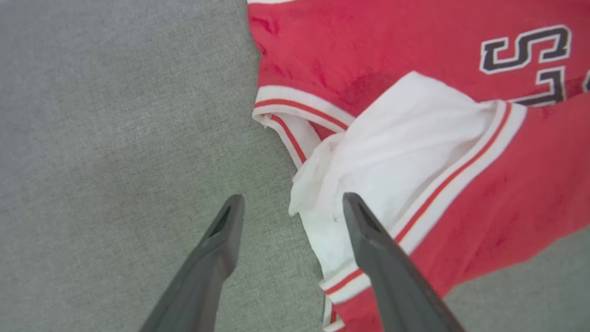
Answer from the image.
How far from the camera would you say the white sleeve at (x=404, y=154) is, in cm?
About 15.4 cm.
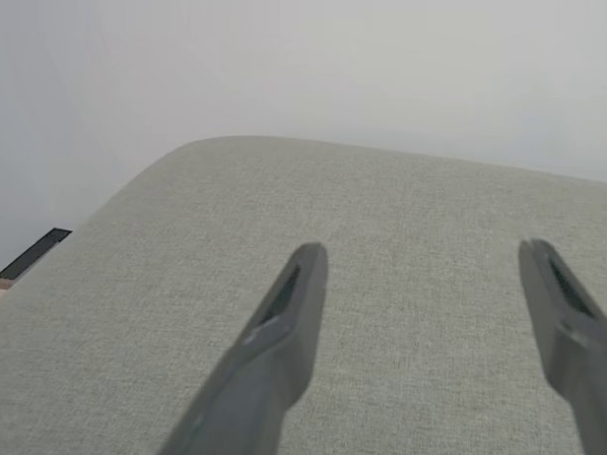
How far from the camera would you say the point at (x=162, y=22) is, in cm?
About 71.5 cm.
